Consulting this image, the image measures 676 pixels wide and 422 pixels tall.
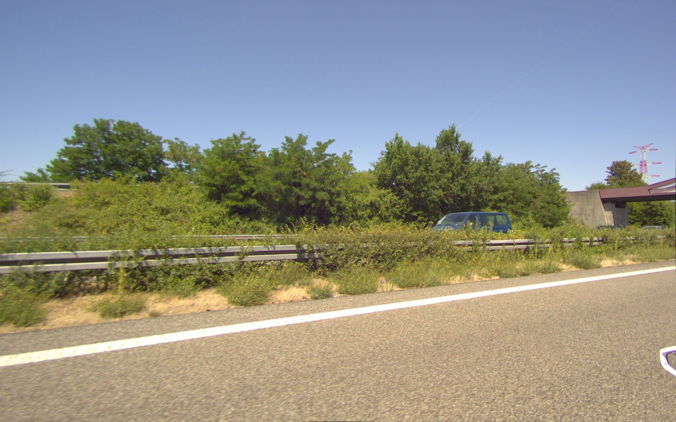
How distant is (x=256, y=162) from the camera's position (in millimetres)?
32810

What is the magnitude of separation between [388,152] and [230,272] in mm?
36102

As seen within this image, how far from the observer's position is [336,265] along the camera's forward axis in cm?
814

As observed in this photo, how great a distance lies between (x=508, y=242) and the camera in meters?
11.7

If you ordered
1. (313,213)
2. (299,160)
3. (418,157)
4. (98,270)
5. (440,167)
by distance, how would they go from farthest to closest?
(440,167), (418,157), (313,213), (299,160), (98,270)

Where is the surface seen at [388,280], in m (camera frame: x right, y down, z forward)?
(1.01, 1.35, 7.31)

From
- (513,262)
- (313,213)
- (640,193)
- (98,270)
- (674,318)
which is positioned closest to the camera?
(674,318)

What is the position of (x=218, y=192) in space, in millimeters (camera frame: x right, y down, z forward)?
(-11466, -1919, 32438)

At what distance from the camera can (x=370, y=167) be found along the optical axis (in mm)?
42384

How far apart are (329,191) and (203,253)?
28.4 meters

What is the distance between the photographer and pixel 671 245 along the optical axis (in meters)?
16.8

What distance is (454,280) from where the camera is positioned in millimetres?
8152

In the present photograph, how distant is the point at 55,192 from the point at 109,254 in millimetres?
30219

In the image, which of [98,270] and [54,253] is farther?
[98,270]

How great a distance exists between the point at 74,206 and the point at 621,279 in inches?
1359

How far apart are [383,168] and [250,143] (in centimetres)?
1575

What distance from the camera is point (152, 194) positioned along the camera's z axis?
3118 centimetres

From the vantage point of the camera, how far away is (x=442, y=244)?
9.83m

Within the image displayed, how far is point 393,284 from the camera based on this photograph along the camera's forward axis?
23.8 feet

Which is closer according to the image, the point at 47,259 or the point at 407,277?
the point at 47,259

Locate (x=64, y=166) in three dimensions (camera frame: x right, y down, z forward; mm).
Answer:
(-30202, -4952, 37955)

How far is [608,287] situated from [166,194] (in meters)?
32.6

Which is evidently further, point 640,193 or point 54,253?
point 640,193
